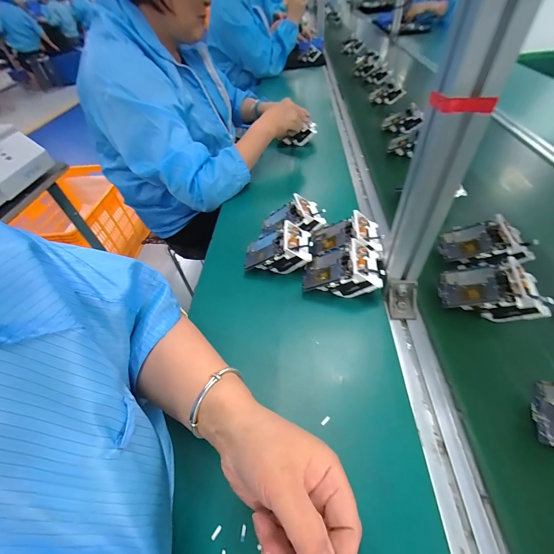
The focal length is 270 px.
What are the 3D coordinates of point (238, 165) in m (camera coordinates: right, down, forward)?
(-0.088, -0.255, 0.619)

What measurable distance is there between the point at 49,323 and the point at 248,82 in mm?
1746

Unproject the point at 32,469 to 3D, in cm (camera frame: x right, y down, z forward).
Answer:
(-13.3, 10.5, 14.8)

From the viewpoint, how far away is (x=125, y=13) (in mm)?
590

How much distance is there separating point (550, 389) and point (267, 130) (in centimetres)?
69.6

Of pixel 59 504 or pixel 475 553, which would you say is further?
pixel 475 553

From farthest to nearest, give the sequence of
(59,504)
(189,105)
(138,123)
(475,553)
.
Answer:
(189,105)
(138,123)
(475,553)
(59,504)

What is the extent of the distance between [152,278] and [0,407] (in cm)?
17.0

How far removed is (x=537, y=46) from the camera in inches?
63.14

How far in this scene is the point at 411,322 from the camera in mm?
380

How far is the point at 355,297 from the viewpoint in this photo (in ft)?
1.365

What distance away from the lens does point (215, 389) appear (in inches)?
9.41

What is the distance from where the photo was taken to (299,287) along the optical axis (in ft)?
1.425

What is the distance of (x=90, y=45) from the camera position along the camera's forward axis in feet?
1.814

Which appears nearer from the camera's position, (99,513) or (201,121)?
(99,513)

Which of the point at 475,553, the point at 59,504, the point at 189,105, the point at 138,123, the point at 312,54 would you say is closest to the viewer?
the point at 59,504

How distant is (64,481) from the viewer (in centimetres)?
15.4

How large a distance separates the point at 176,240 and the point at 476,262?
80.4 centimetres

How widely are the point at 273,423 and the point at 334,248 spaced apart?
296 millimetres

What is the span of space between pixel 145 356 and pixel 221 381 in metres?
0.086

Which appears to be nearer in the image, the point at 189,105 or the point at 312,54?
the point at 189,105

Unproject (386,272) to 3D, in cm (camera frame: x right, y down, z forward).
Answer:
(15.9, -0.6, 39.2)

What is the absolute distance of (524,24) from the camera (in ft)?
0.631
